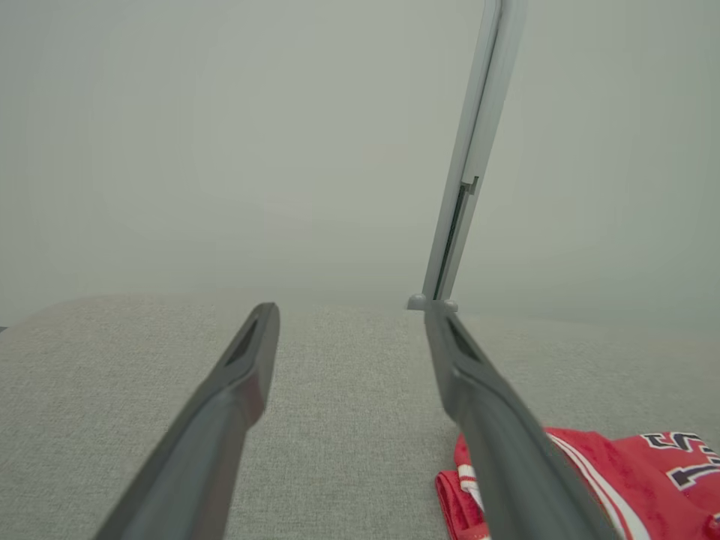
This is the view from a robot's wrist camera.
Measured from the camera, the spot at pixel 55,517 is nineteen centimetres away.
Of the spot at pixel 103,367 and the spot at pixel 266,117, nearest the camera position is the spot at pixel 103,367.
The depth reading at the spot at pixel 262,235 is seventy-five centimetres.
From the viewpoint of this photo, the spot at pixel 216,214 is seventy-three centimetres away.
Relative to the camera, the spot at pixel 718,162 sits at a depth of seventy-one centimetres.
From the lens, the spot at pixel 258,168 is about seventy centimetres away.
